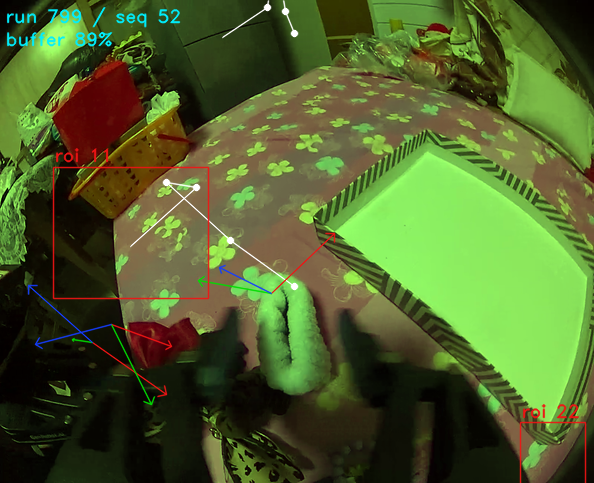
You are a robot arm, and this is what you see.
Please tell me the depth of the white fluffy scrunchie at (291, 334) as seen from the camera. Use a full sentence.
The white fluffy scrunchie at (291, 334) has a depth from the camera of 13.3 centimetres.
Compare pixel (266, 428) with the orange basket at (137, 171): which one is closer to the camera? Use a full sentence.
Looking at pixel (266, 428) and the orange basket at (137, 171), the camera sits closer to pixel (266, 428).
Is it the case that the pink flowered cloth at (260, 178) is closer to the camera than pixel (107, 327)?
no
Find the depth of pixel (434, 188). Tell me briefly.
Pixel (434, 188) has a depth from the camera of 21.9 centimetres.
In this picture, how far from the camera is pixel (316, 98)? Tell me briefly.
The distance from the camera to pixel (316, 98) is 46.5 centimetres.
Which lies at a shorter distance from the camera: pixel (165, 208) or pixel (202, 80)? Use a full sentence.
Of pixel (165, 208) and pixel (202, 80), the one in front from the camera's view is pixel (165, 208).
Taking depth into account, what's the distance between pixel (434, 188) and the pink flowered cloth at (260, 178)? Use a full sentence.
The distance from pixel (434, 188) to the pink flowered cloth at (260, 178) is 23.3 centimetres.
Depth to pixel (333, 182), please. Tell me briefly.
The camera depth at pixel (333, 182) is 26.7 centimetres.
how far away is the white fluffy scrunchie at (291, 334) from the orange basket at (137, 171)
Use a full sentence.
The segment joining the orange basket at (137, 171) and the white fluffy scrunchie at (291, 334) has a length of 47.0 centimetres.
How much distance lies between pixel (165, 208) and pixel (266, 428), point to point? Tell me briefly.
Going straight from pixel (165, 208) to pixel (266, 428) covers 35.3 centimetres.
